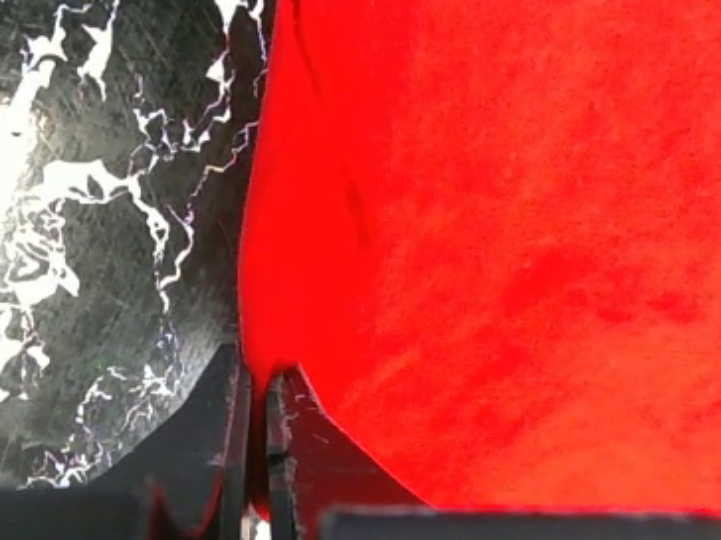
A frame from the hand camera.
- depth to the spot at pixel (52, 281): 23.3 cm
- front-most of the spot at pixel (620, 82), the spot at pixel (6, 244): the spot at pixel (6, 244)
- the spot at pixel (498, 360) depth (from camera): 27.4 cm
- depth reading for the spot at pixel (496, 208): 26.7 cm
- further back: the spot at pixel (163, 167) or the spot at pixel (650, 386): the spot at pixel (650, 386)
